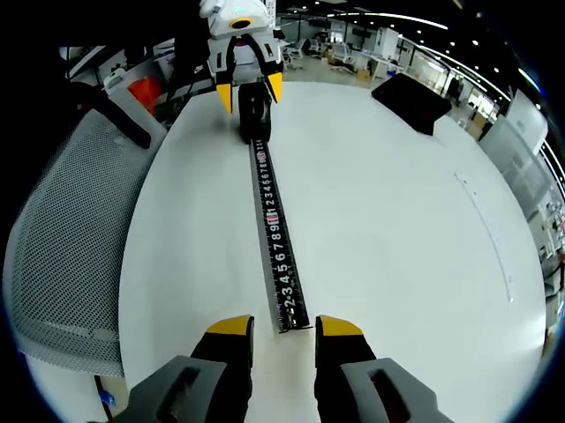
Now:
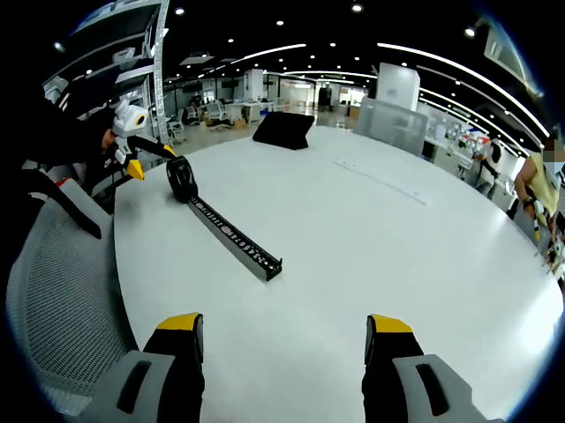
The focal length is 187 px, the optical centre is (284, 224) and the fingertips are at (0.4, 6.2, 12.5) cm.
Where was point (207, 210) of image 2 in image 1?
[266, 168]
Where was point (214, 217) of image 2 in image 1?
[269, 184]
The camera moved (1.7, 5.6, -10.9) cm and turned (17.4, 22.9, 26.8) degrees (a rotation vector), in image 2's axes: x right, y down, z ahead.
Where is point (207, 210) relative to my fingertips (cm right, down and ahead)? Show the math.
Same point in image 1: (266, 168)
Lens distortion: small
Corrected for the turn = (266, 168) rotated by (-17.4, -22.9, -26.8) degrees = (174, 256)
Shift in y = 256 - 210 = 46 px
Pixels from centre = 256 - 224 = 32 px
Depth = (focal length · move down - pixels from centre · move ahead) / shift = (187 · 5.6 - 32 · (-10.9)) / 46 = (1047.2 - (-348.8)) / 46 = 1396 / 46 = 30.3 cm
Right of the camera ≈ -13.5 cm
Down from the camera ≈ -2.4 cm
Offset = (right, down, depth) - fingertips = (-13.5, -2.4, 30.3) - (0.4, 6.2, 12.5) = (-13.9, -8.6, 17.8) cm
Between the fingers? no
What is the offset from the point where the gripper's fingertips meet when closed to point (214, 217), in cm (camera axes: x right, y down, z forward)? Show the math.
Same point in image 1: (269, 184)
Lens distortion: small
Corrected for the turn = (269, 184) rotated by (-17.4, -22.9, -26.8) degrees = (184, 270)
Shift in y = 270 - 217 = 53 px
Pixels from centre = 270 - 224 = 46 px
Depth = (focal length · move down - pixels from centre · move ahead) / shift = (187 · 5.6 - 46 · (-10.9)) / 53 = (1047.2 - (-501.4)) / 53 = 1548.6 / 53 = 29.2 cm
Right of the camera ≈ -11.6 cm
Down from the camera ≈ -1.1 cm
Offset = (right, down, depth) - fingertips = (-11.6, -1.1, 29.2) - (0.4, 6.2, 12.5) = (-12.0, -7.3, 16.7) cm
Between the fingers? no
